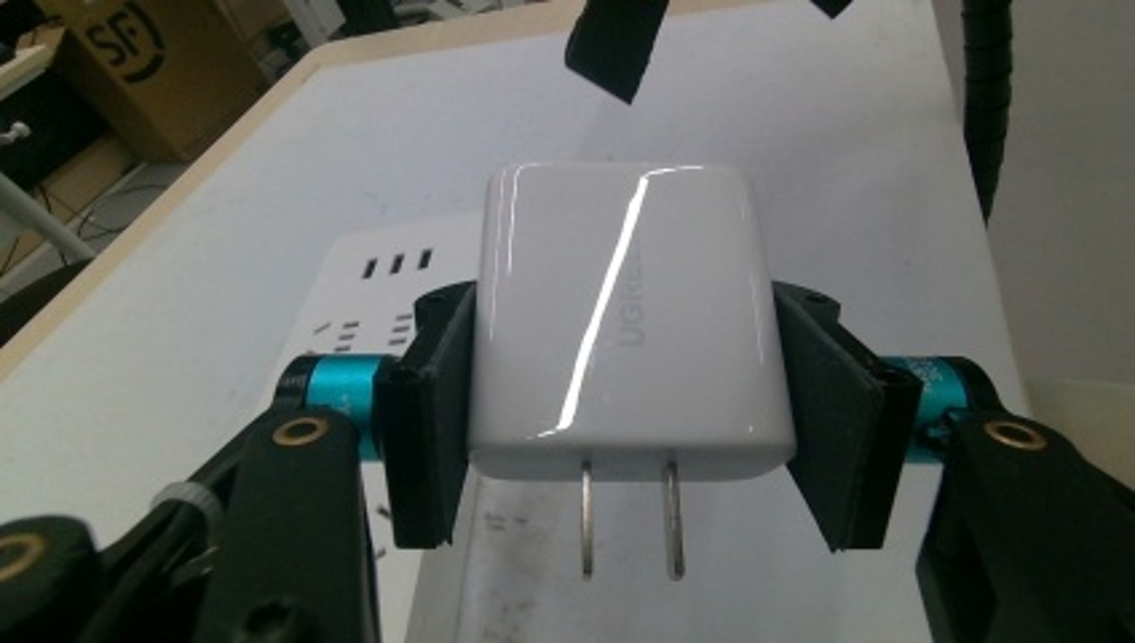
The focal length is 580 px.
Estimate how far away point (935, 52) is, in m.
0.329
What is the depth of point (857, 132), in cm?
29.8
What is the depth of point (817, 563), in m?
0.164
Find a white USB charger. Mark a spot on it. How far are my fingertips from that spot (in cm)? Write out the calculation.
Where the fingertips would meet: pixel (620, 354), depth: about 11.2 cm
White USB charger: pixel (627, 322), depth: about 7.9 cm
Forward = object depth - fingertip depth = 7.9 - 11.2 = -3.3 cm
Right of the fingertips: about -0.2 cm
Down from the fingertips: about -0.6 cm
Total distance = sqrt(forward^2 + right^2 + down^2) = sqrt((-3.3)^2 + (-0.2)^2 + (-0.6)^2) = 3.4 cm
